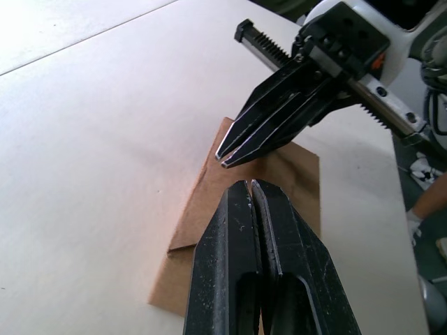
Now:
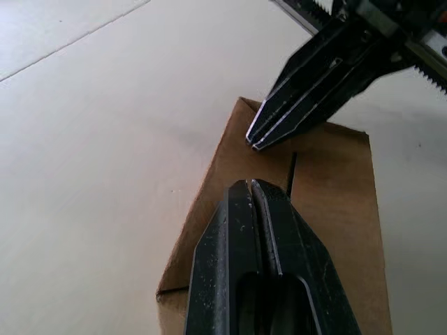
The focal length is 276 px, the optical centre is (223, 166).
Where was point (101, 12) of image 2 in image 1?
[95, 21]
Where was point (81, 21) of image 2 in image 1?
[75, 27]
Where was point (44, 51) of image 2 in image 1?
[39, 52]
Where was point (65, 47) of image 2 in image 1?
[59, 51]
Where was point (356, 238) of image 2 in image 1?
hidden
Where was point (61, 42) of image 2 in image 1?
[55, 45]
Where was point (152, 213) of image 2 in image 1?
[141, 209]
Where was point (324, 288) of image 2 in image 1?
on the gripper
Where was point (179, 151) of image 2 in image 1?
[165, 158]
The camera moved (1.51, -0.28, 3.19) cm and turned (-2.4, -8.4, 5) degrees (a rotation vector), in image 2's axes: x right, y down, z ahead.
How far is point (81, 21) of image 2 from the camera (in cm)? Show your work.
Match in image 1: (75, 27)
Lens distortion: small
Corrected for the turn = (75, 27) rotated by (2.4, 8.4, -5) degrees = (110, 33)
Shift in x = 110 − 81 = 29 px
Pixels from centre = 110 − 223 = -113 px
Depth = (focal length × move right − pixels from centre × move ahead) ÷ shift = (276 × 1.51 − (-113) × 3.19) ÷ 29 = (416.76 − (-360.47)) ÷ 29 = 777.23 ÷ 29 = 26.8 cm
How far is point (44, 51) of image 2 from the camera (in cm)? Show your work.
Match in image 1: (39, 52)
Lens distortion: small
Corrected for the turn = (39, 52) rotated by (2.4, 8.4, -5) degrees = (81, 62)
Shift in x = 81 − 44 = 37 px
Pixels from centre = 81 − 223 = -142 px
Depth = (focal length × move right − pixels from centre × move ahead) ÷ shift = (276 × 1.51 − (-142) × 3.19) ÷ 37 = (416.76 − (-452.98)) ÷ 37 = 869.74 ÷ 37 = 23.5 cm
